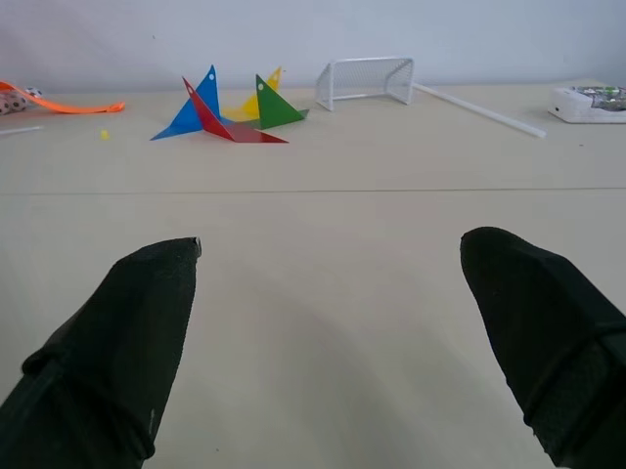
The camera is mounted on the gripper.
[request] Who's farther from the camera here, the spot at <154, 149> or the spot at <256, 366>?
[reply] The more distant is the spot at <154, 149>.
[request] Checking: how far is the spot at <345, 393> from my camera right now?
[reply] Its depth is about 12.5 centimetres.
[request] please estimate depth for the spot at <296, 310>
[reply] 15.9 centimetres, roughly.
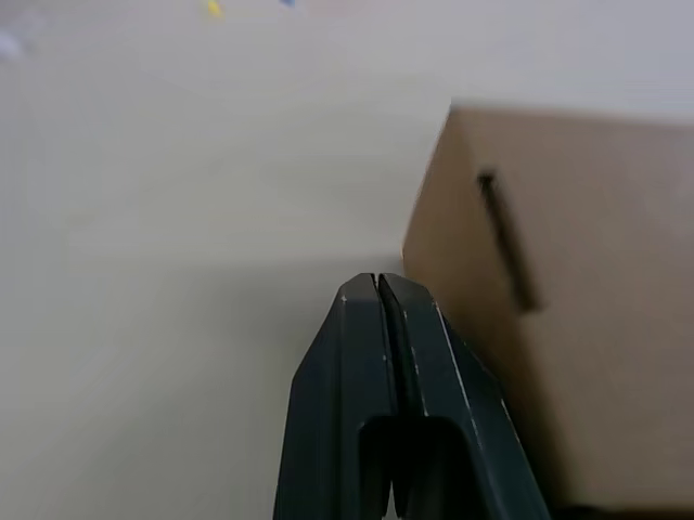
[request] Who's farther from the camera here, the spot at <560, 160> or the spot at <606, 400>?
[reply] The more distant is the spot at <560, 160>.
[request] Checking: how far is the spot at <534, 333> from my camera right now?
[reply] Its depth is about 6.4 centimetres.
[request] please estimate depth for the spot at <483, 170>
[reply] 7.9 centimetres, roughly.
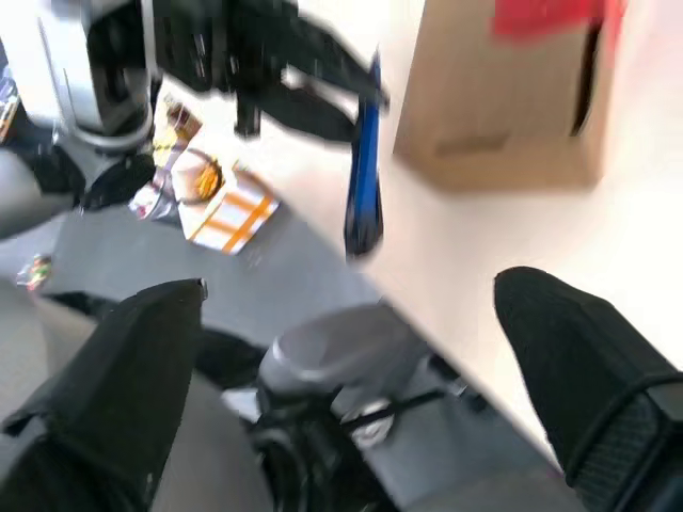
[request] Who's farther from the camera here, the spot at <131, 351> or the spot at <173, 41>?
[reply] The more distant is the spot at <173, 41>.
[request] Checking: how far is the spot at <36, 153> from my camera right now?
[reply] Its depth is about 29.5 centimetres.
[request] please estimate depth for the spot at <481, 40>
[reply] 20.6 centimetres, roughly.
